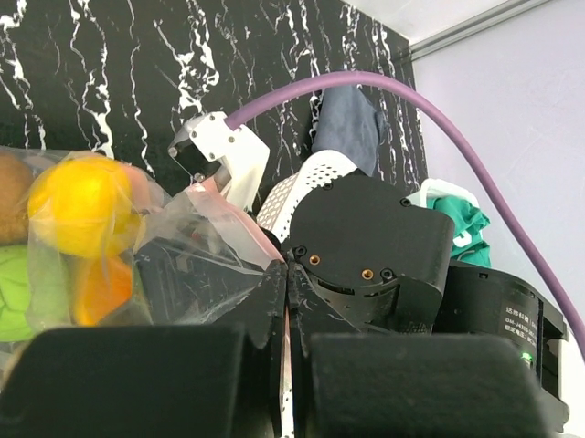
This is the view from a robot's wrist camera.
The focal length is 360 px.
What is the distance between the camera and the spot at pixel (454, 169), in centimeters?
83.9 cm

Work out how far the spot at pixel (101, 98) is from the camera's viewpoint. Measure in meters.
0.339 m

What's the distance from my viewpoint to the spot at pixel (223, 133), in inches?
7.7 in

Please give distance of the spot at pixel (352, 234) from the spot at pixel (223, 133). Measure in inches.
3.8 in

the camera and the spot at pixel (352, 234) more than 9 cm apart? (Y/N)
Y

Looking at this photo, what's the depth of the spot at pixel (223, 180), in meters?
0.189 m

